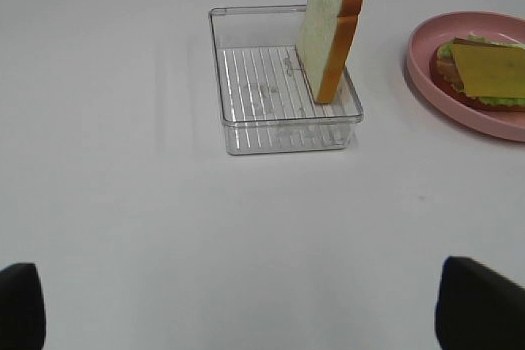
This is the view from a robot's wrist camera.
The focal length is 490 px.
If I'm the end effector, what's the offset to the bread slice at <334, 2> from my fingertips (m)? Use signs: + is right and up and forward.
[0.094, 0.050, 0.385]
